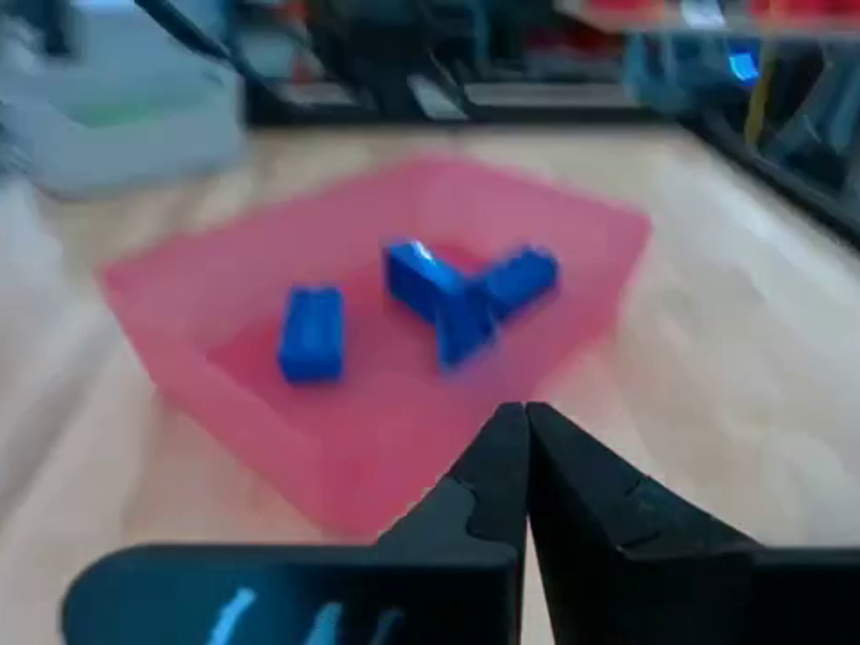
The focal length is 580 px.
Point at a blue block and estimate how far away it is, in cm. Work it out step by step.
Location: (310, 355)
Edges: (282, 335), (343, 335)
Apparent span = 343 − 282 = 61 px
Real span ≈ 3.1 cm
Depth = focal length × real span / apparent span = 580 × 3.1 / 61 = 29.5 cm
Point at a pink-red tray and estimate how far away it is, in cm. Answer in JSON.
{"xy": [362, 455], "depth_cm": 20.4}
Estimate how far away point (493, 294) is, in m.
0.323
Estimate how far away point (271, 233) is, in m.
0.345
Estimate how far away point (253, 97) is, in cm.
64.0
